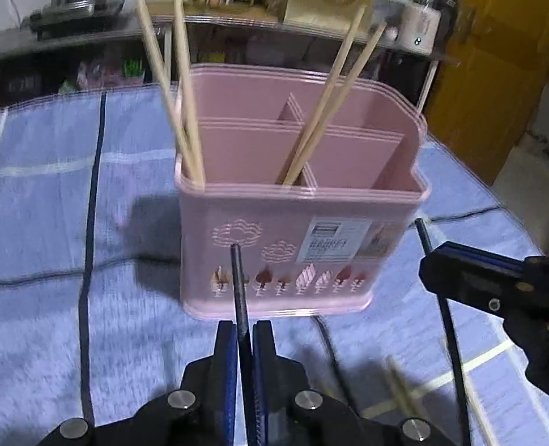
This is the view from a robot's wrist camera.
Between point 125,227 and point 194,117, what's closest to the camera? point 194,117
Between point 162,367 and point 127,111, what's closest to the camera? point 162,367
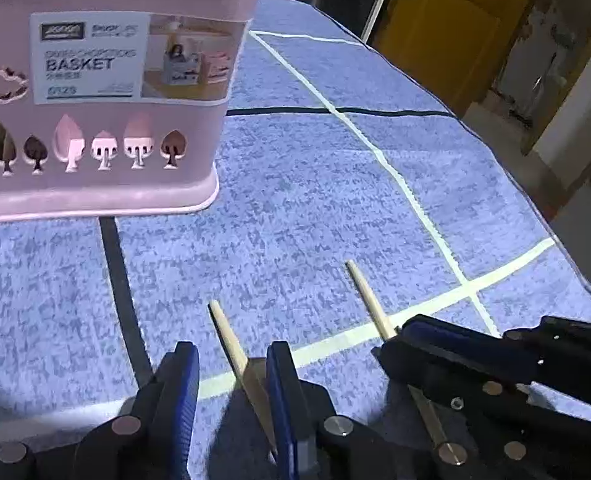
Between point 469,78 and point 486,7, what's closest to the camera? point 486,7
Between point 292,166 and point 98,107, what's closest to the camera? point 98,107
